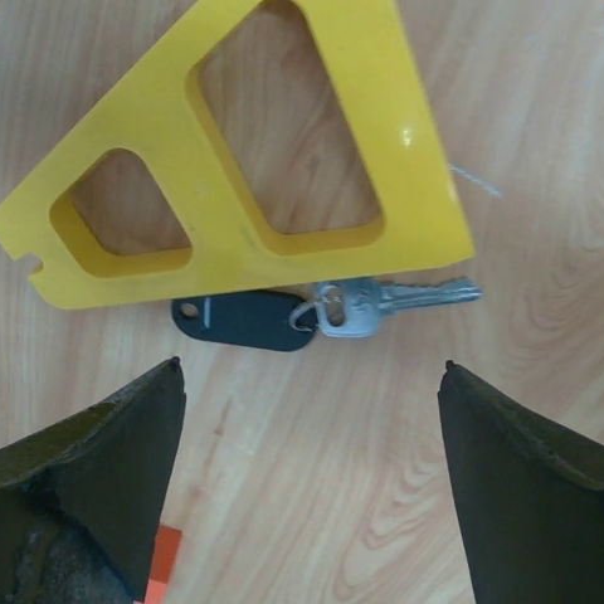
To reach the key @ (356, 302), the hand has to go right.
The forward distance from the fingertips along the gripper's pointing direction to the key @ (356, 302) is 3 centimetres.
